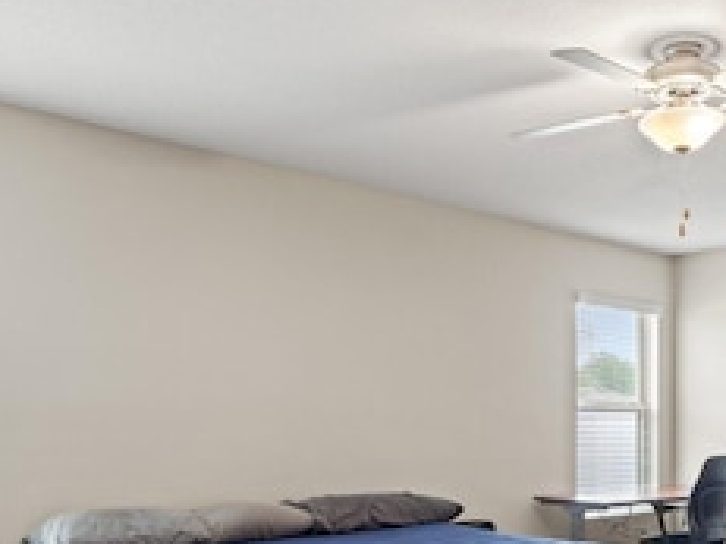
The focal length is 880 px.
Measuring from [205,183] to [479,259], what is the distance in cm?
176

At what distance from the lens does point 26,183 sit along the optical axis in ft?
13.7

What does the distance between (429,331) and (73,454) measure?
2.09 m

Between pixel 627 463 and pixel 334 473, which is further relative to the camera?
pixel 627 463

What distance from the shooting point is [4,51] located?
364 cm

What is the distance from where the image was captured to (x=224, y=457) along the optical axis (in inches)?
176

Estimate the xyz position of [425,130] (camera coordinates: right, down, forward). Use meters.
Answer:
(0.32, -0.61, 4.18)

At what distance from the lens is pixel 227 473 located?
14.7 ft

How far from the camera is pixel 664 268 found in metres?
6.56

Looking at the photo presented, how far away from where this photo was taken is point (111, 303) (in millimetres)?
4281

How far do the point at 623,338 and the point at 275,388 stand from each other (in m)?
2.92

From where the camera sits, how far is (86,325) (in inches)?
165

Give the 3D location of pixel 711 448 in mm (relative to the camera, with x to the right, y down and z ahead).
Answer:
(2596, 1298, 6083)

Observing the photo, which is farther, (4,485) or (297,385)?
(297,385)

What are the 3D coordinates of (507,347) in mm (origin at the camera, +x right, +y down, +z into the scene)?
(949, 500, 5602)

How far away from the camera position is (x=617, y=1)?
9.39ft

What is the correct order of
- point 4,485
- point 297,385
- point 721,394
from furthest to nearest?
point 721,394
point 297,385
point 4,485

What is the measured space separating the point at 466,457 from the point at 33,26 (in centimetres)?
319

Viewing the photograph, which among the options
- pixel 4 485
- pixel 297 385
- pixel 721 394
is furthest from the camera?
pixel 721 394

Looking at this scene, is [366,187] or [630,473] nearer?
[366,187]

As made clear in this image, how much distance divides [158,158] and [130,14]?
133 cm

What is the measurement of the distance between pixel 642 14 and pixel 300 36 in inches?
46.3

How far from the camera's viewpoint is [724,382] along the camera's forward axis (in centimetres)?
606
